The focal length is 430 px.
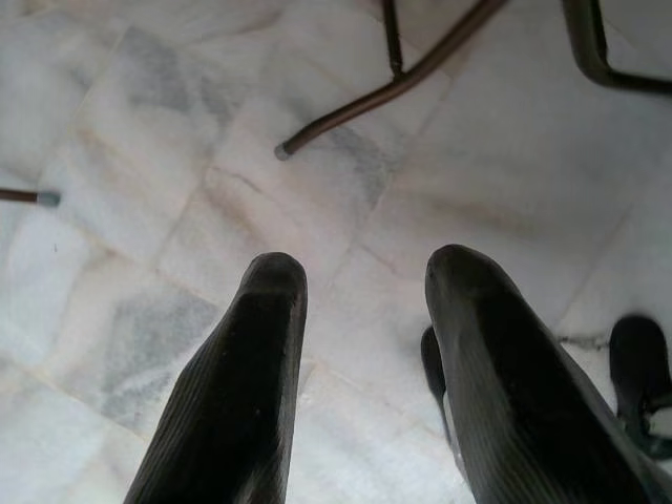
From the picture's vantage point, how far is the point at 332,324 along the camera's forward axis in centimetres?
68.1

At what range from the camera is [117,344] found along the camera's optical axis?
72.8 centimetres

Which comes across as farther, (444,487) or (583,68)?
(444,487)

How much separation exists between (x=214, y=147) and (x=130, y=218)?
0.615ft

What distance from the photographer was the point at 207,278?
2.338ft

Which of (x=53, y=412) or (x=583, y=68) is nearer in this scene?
(x=583, y=68)

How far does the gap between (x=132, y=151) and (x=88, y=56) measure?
0.225 meters

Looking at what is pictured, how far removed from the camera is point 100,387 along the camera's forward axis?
2.390 ft

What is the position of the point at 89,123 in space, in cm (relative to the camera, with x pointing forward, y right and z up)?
(78.7, -44.9, 23.4)

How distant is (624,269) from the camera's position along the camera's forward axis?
0.635 meters

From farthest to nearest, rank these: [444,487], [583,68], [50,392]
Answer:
1. [50,392]
2. [444,487]
3. [583,68]

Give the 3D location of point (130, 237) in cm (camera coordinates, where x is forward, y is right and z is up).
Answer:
(73.9, -35.2, 2.6)

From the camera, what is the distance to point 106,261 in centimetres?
74.2

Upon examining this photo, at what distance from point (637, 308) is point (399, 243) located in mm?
351

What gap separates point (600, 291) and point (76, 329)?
83.3cm

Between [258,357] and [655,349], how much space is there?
0.723 meters

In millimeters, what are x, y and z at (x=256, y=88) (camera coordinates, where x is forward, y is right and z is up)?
(731, -139, 275)

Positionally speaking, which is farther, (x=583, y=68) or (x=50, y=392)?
(x=50, y=392)

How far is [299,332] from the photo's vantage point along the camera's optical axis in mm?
79

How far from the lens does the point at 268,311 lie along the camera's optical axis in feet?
0.236

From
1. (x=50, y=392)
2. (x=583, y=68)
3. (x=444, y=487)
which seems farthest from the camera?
(x=50, y=392)

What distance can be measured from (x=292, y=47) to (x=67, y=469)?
2.601 feet

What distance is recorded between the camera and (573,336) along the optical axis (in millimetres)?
638
